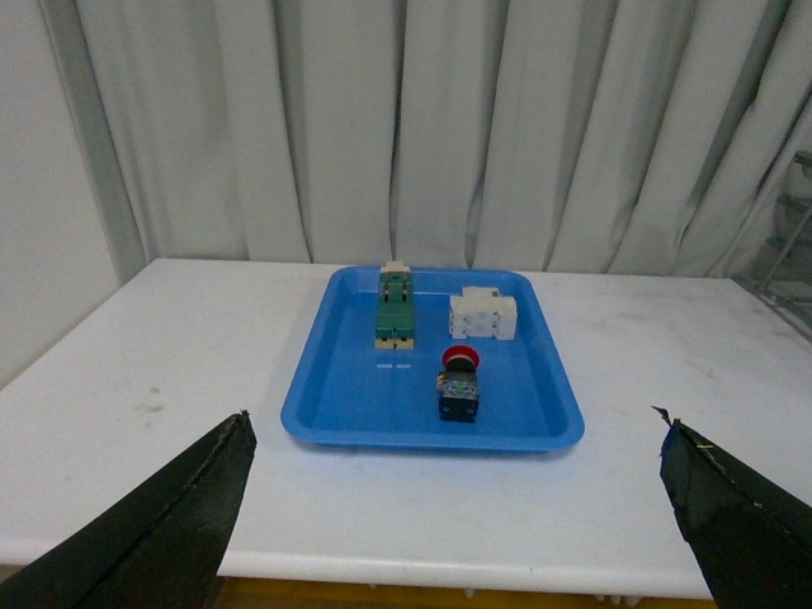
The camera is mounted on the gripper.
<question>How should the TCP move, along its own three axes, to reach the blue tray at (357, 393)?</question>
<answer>57 millimetres to the left, 254 millimetres down, 319 millimetres forward</answer>
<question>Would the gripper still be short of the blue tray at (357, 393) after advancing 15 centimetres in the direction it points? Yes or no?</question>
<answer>yes</answer>
